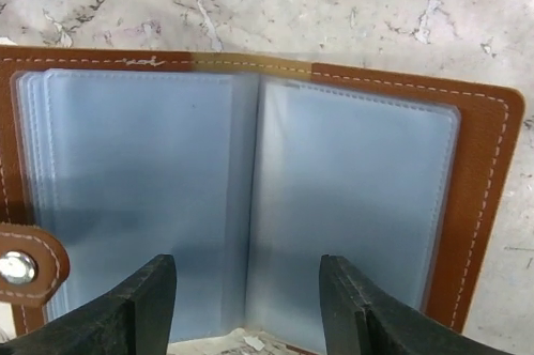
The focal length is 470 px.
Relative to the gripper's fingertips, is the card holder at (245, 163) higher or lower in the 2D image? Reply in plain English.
In the 2D image, the card holder at (245, 163) appears higher than the gripper's fingertips.
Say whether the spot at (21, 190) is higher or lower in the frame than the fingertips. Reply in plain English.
In the frame, the spot at (21, 190) appears higher than the fingertips.
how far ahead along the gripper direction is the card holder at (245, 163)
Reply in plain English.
Something like 0.024 m.
